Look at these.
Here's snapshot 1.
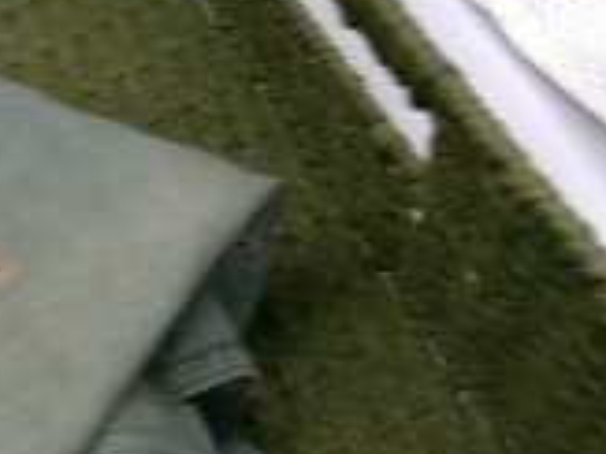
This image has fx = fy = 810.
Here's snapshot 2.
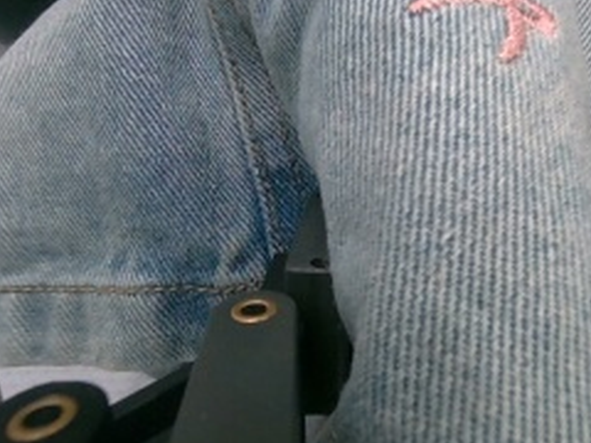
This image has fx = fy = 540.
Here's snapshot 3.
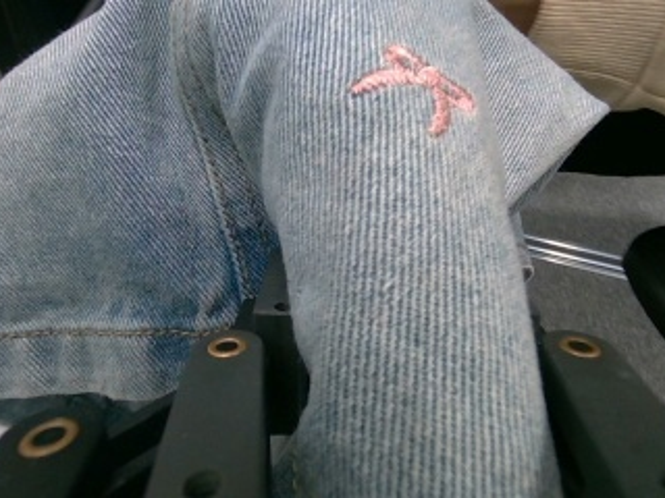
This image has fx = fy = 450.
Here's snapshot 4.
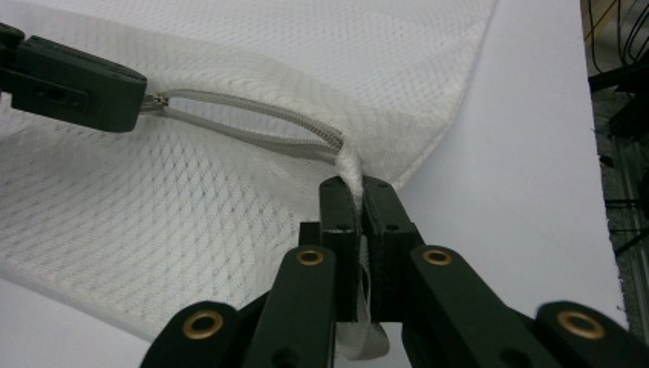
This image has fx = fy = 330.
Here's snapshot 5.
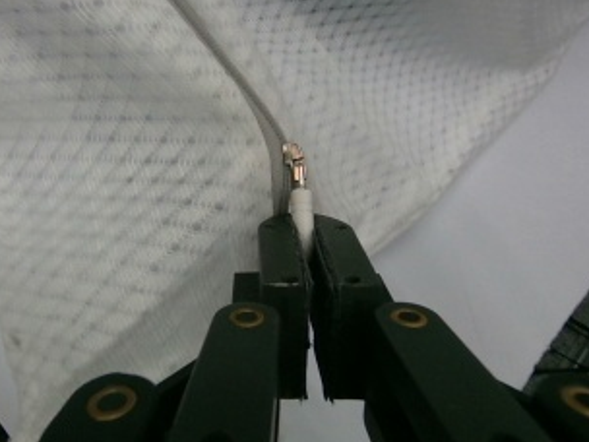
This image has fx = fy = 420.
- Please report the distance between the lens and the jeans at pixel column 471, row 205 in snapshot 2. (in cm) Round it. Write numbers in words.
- Six centimetres.
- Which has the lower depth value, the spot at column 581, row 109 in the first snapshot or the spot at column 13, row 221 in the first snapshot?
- The spot at column 13, row 221 in the first snapshot.
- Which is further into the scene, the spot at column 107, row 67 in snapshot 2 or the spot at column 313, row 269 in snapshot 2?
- The spot at column 107, row 67 in snapshot 2.
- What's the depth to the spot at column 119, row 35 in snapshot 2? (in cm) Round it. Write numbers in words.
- Eleven centimetres.
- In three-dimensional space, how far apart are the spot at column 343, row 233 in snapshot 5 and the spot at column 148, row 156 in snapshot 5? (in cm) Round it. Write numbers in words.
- Seven centimetres.
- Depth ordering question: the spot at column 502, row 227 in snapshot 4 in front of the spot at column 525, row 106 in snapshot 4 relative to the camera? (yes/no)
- Yes.
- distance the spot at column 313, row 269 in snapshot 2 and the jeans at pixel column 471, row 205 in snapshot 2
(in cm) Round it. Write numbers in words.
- Three centimetres.
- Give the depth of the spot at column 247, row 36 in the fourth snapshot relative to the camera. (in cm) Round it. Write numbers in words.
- Twenty-five centimetres.
